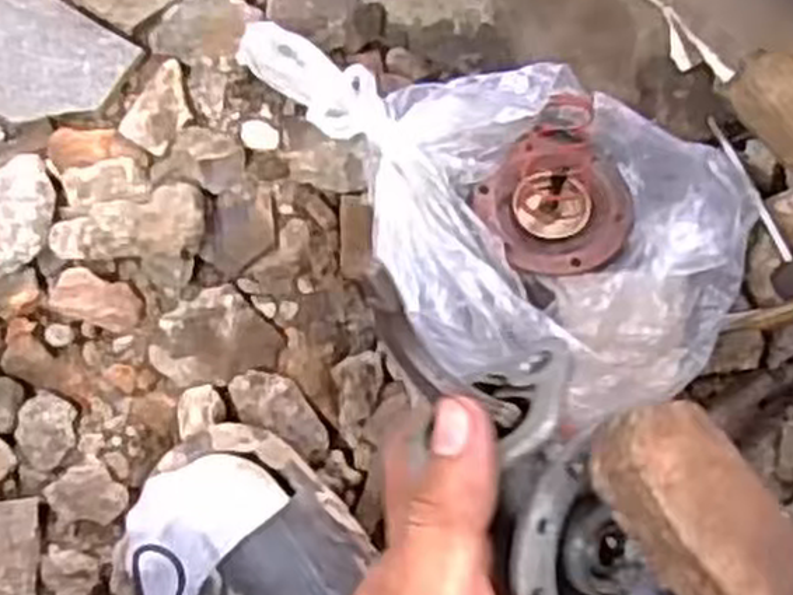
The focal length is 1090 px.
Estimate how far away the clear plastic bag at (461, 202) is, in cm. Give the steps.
Opposite edges: (237, 53), (757, 218)
True size ≈ 27.0 cm
Size in pixels = sqrt((757 - 237)^2 + (218 - 53)^2) = 546 px
Depth = focal length * true size / size in pixels = 1090 * 27.0 / 546 = 53.9 cm
